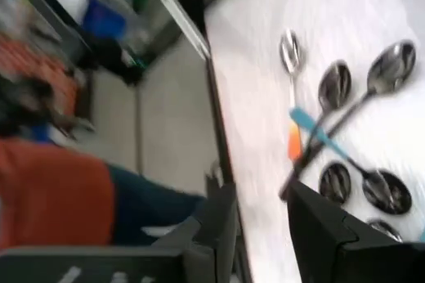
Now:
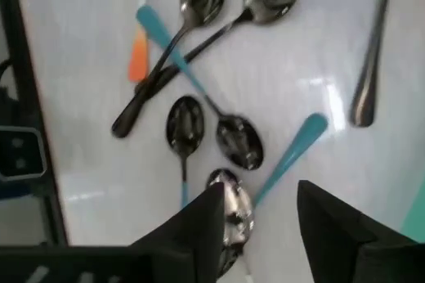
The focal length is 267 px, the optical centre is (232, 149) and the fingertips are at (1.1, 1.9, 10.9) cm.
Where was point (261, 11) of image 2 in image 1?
[382, 85]
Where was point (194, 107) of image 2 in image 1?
[339, 170]
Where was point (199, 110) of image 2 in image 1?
[345, 171]
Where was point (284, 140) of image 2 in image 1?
out of view
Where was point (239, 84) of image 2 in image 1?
[377, 144]
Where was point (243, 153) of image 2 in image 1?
[387, 199]
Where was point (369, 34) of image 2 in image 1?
out of view
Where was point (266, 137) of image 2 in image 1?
[413, 185]
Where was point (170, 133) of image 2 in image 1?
[323, 194]
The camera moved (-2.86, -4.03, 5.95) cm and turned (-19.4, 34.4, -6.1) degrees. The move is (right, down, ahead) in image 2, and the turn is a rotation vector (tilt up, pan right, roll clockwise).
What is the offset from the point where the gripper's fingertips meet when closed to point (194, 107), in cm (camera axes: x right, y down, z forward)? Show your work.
In image 1: (339, 170)
Lens distortion: small
With the camera's turn undone = (339, 170) rotated by (19.4, -34.4, 6.1) degrees = (174, 79)
Shift in y = 79 - 107 = -28 px
Pixels from centre = 79 - 149 = -70 px
Depth = (focal length · move down - pixels from centre · move ahead) / shift = (267 · (-4.03) - (-70) · 5.95) / (-28) = (-1076.01 - (-416.5)) / (-28) = -659.51 / (-28) = 23.6 cm
Right of the camera = (x - centre x) · depth / focal length = (194 - 232) · 23.6 / 267 = -3.4 cm
Down from the camera = (y - centre y) · depth / focal length = (107 - 149) · 23.6 / 267 = -3.7 cm
From the fingertips = (right, down, depth) - fingertips = (-3.4, -3.7, 23.6) - (1.1, 1.9, 10.9) = (-4.5, -5.6, 12.7) cm
Between the fingers? no
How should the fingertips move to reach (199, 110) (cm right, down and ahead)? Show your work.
In image 1: (345, 171)
Lens distortion: small
With the camera's turn undone = (345, 171) rotated by (19.4, -34.4, 6.1) degrees = (179, 81)
Shift in y = 81 - 110 = -29 px
Pixels from centre = 81 - 149 = -68 px
Depth = (focal length · move down - pixels from centre · move ahead) / shift = (267 · (-4.03) - (-68) · 5.95) / (-29) = (-1076.01 - (-404.6)) / (-29) = -671.41 / (-29) = 23.2 cm
Right of the camera = (x - centre x) · depth / focal length = (199 - 232) · 23.2 / 267 = -2.9 cm
Down from the camera = (y - centre y) · depth / focal length = (110 - 149) · 23.2 / 267 = -3.4 cm
From the fingertips = (right, down, depth) - fingertips = (-2.9, -3.4, 23.2) - (1.1, 1.9, 10.9) = (-4.0, -5.3, 12.3) cm
Between the fingers? no
